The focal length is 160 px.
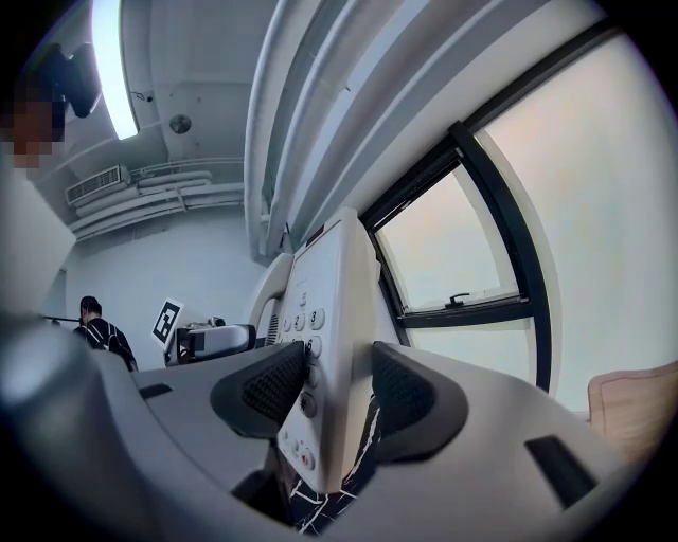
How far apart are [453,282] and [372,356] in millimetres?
978

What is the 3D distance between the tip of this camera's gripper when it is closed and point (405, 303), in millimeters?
1183

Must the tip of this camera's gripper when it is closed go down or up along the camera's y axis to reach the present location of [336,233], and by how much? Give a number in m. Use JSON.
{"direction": "up", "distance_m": 0.078}

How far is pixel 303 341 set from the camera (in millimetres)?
98

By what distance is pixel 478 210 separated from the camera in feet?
2.06

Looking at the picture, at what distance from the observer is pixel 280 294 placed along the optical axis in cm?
14.0

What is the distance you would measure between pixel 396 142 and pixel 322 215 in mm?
789

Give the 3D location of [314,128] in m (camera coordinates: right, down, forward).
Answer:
(-0.117, -0.636, 0.588)

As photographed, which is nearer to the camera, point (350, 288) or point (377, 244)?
point (350, 288)

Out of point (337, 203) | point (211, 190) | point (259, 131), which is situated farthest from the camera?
point (211, 190)

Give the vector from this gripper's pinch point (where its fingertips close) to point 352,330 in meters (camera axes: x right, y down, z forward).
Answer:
(0.014, -0.016, -0.015)

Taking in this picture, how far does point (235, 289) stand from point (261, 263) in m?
0.46

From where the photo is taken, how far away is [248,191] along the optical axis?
2.734 feet

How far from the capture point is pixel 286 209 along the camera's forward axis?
1115 millimetres

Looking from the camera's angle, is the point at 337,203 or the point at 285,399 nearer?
the point at 285,399

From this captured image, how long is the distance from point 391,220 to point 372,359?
114.4 cm

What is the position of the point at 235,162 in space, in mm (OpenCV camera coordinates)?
(-1296, -1322, 1575)

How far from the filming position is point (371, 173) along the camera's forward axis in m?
0.76

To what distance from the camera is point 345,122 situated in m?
0.65

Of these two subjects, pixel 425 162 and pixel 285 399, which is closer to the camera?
pixel 285 399

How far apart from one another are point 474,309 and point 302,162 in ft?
4.00

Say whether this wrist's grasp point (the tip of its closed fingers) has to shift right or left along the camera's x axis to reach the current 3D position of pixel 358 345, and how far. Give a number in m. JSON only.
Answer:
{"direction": "right", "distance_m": 0.018}

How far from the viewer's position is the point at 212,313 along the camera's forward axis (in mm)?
1439

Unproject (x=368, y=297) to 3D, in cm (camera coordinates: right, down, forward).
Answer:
(1.8, 1.9, 10.2)

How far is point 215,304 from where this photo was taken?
1490mm

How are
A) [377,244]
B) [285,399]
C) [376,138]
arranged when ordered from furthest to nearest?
[377,244] > [376,138] > [285,399]

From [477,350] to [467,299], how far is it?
33.4cm
